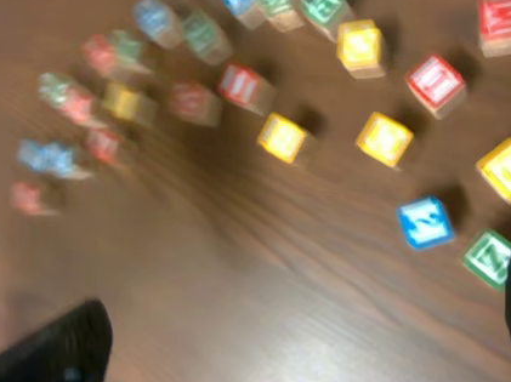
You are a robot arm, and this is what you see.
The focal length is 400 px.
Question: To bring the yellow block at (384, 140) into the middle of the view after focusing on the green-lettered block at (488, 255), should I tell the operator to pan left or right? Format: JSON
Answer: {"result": "left"}

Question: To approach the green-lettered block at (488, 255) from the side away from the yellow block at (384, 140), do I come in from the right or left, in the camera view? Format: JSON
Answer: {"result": "right"}

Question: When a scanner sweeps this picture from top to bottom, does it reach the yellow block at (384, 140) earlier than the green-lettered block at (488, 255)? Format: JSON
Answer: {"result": "yes"}

